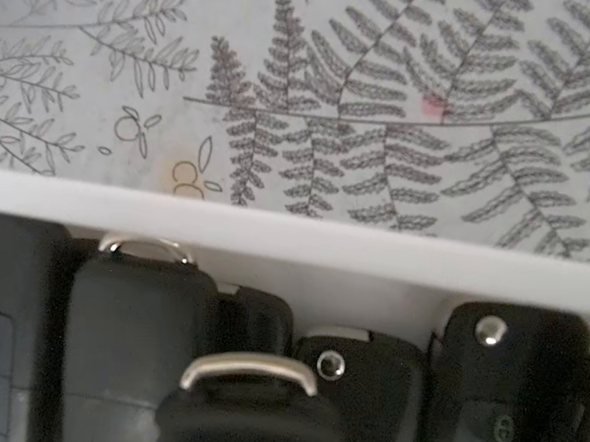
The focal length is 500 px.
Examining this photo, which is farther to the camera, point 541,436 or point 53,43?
point 53,43

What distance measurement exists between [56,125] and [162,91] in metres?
0.032

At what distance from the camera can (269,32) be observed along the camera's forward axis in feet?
0.433

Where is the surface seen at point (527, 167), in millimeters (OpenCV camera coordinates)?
(56, -12, 130)

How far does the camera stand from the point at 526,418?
0.369 feet

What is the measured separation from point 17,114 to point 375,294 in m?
0.110

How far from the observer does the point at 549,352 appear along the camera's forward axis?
11.2 centimetres

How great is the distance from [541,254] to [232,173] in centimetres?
8.0

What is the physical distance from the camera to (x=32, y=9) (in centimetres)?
13.5

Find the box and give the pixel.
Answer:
(306, 230)

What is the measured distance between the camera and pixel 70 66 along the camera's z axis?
0.444ft

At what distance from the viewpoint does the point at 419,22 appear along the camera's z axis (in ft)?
0.426

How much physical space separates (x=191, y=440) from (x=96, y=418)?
0.133ft

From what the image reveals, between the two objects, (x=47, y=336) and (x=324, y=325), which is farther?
(x=324, y=325)

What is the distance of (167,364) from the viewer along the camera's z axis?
3.99 inches

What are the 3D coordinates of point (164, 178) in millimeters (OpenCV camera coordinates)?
(-37, -10, 136)

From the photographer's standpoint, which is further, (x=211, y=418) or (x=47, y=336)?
(x=47, y=336)

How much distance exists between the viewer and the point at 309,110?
0.132 meters
